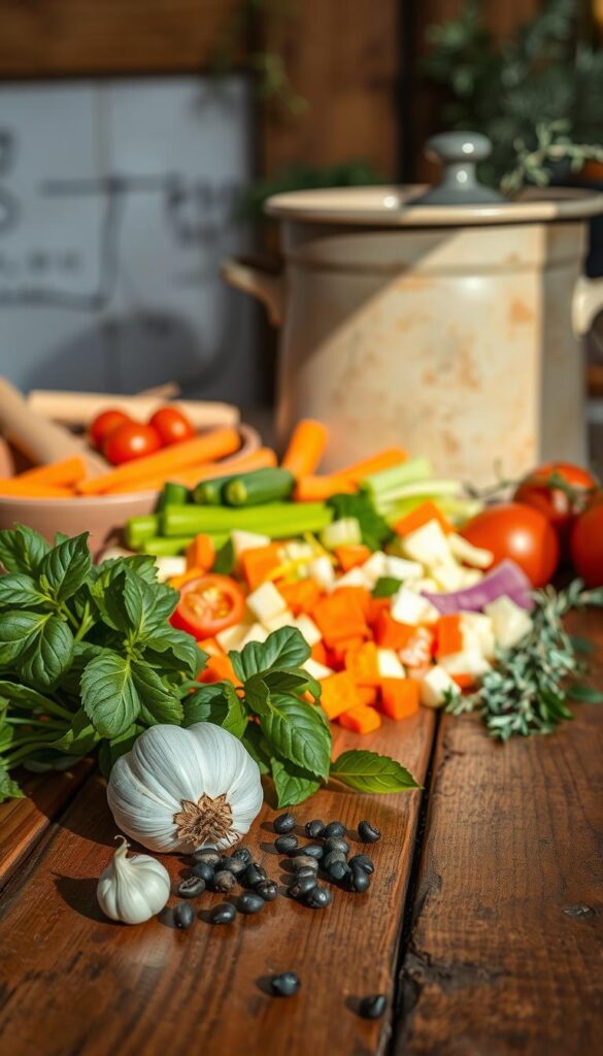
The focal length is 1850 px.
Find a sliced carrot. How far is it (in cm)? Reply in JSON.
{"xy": [167, 460], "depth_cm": 117.1}
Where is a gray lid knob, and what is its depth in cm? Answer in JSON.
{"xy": [460, 170], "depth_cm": 120.0}
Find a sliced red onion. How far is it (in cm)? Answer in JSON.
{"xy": [488, 590], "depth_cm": 106.6}
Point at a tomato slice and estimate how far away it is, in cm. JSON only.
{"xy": [208, 605], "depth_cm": 102.1}
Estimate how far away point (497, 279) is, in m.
1.169
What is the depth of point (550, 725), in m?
0.969
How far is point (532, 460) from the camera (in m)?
1.212
